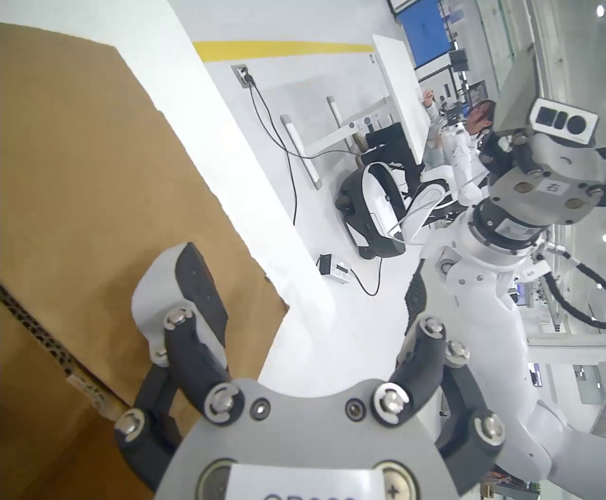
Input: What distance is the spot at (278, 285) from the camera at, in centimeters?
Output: 37.1 cm.
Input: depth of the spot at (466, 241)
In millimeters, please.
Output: 236 mm.
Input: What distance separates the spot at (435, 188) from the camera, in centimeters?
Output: 141.7 cm.
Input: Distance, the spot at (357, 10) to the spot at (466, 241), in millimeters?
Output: 3923 mm.
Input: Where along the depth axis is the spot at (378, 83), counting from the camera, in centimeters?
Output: 275.5 cm.
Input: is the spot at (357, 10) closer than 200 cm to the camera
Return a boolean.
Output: False
